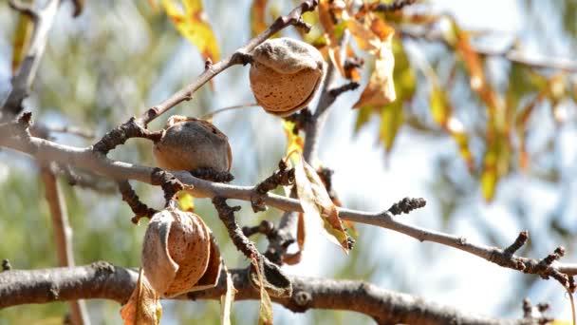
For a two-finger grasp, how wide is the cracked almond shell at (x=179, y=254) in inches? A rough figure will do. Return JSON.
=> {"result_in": 1}
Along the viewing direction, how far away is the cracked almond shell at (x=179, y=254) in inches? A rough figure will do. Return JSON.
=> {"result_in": 20}
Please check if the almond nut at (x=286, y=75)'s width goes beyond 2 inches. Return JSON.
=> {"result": false}
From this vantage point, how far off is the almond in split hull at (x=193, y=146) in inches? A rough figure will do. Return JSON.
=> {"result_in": 22}
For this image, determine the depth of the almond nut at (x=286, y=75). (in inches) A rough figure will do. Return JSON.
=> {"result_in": 22}
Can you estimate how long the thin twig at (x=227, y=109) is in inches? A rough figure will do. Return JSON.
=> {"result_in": 1}
